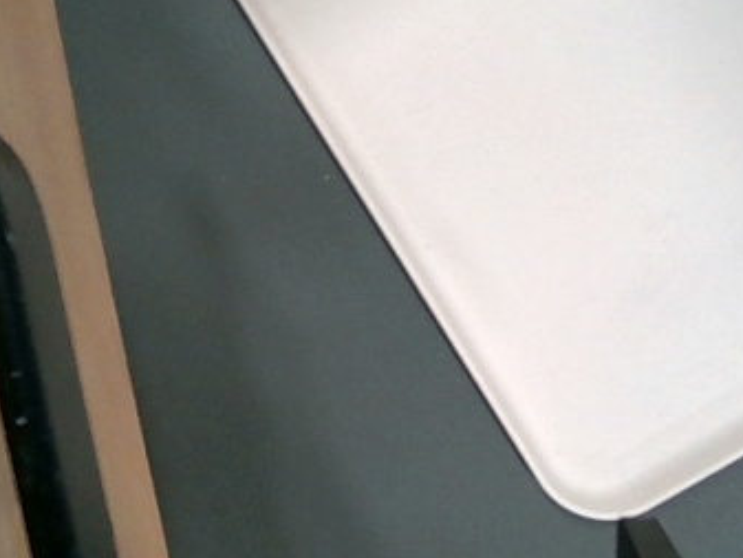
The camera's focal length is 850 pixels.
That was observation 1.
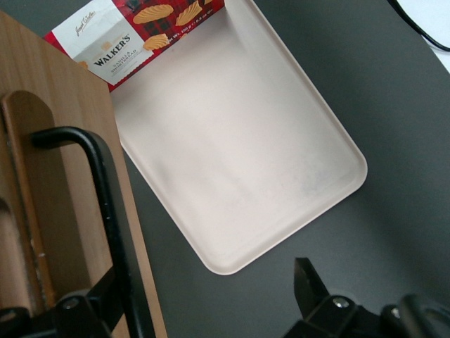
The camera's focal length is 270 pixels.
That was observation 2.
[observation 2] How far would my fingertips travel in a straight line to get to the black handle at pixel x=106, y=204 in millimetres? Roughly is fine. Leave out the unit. 68
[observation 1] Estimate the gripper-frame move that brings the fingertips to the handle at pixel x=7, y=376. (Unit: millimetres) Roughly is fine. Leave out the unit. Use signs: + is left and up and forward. (45, 40, -35)
